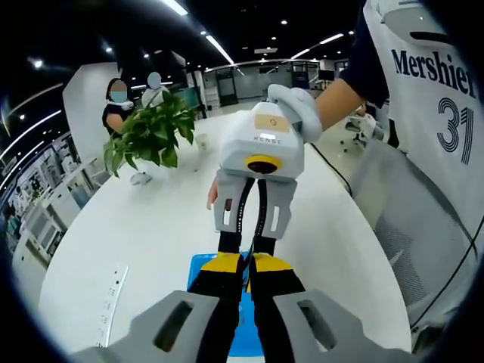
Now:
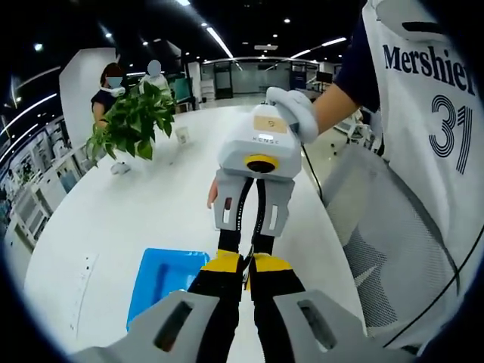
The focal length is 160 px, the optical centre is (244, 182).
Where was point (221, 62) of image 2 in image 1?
[222, 69]
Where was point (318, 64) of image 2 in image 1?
[318, 62]
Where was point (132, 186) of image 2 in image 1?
[158, 195]
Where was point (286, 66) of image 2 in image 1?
[287, 68]
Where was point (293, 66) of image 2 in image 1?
[294, 67]
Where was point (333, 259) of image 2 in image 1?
[368, 245]
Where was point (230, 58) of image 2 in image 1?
[231, 64]
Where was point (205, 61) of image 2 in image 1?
[206, 69]
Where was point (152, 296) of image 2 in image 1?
hidden
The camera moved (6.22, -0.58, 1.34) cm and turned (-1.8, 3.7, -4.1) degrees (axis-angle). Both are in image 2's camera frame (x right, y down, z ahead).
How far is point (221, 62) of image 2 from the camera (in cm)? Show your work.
Same point in image 1: (222, 69)
Lens distortion: too large to triangulate
Estimated depth ≈ 483.7 cm
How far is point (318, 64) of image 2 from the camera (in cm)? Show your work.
Same point in image 1: (318, 62)
Lens distortion: too large to triangulate
Estimated depth ≈ 451.3 cm
